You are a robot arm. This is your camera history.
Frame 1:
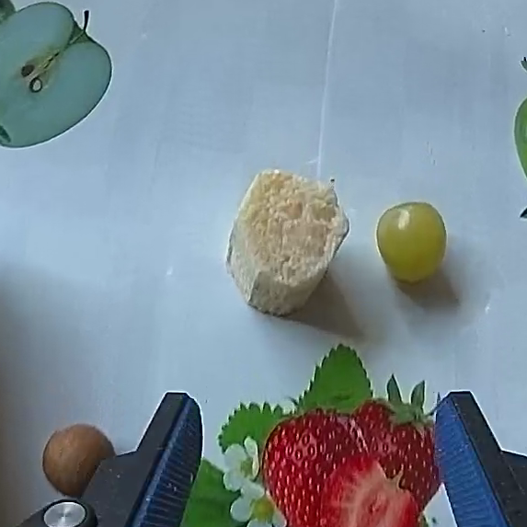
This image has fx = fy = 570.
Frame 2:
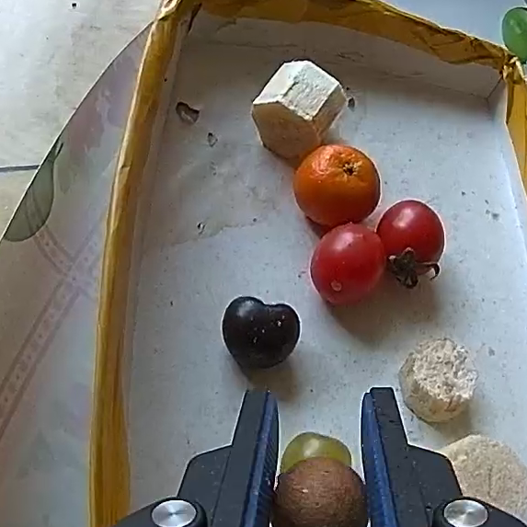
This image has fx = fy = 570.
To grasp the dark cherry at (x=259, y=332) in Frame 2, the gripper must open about 2.7 cm.
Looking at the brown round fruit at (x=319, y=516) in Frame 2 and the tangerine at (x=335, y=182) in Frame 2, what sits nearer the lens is the brown round fruit.
